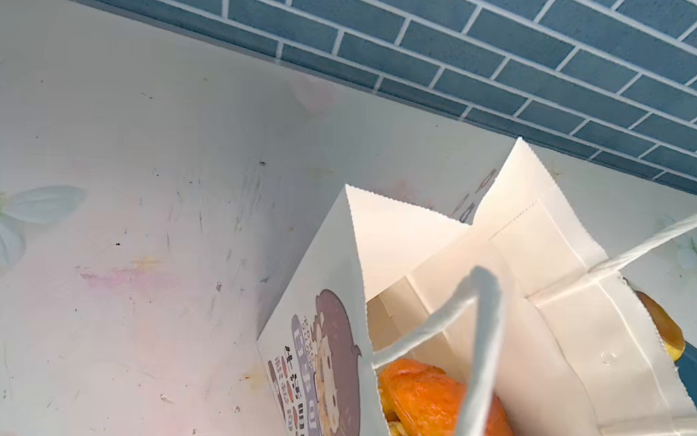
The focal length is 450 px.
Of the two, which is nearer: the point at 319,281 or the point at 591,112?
the point at 319,281

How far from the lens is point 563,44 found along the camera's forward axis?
1.724 feet

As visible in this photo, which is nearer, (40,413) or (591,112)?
(40,413)

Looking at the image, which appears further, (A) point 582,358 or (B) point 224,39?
(B) point 224,39

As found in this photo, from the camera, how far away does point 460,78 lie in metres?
0.58

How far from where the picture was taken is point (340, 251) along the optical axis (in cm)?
18.1

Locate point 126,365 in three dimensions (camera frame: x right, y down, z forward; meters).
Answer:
(-0.182, 0.116, 0.377)

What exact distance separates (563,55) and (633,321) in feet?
1.41

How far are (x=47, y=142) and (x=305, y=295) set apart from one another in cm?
35.0

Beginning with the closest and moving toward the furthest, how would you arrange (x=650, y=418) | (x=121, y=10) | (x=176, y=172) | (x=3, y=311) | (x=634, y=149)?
(x=650, y=418) < (x=3, y=311) < (x=176, y=172) < (x=121, y=10) < (x=634, y=149)

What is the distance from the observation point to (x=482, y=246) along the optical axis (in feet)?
0.75

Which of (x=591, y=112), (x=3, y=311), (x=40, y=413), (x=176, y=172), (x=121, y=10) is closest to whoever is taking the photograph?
(x=40, y=413)

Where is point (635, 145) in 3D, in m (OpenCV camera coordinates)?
(0.414, -0.092, 0.650)

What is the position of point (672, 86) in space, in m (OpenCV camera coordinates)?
(0.397, -0.146, 0.559)

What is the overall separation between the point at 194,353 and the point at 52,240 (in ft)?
0.49

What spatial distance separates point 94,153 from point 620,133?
0.64 m

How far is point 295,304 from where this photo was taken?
0.826 ft

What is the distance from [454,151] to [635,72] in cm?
22.6

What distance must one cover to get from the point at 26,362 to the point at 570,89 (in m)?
0.62

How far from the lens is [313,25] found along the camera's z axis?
53.5 cm

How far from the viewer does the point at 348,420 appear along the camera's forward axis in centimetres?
16.9

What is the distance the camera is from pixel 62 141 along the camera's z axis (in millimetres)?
453

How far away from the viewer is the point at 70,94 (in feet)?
1.57
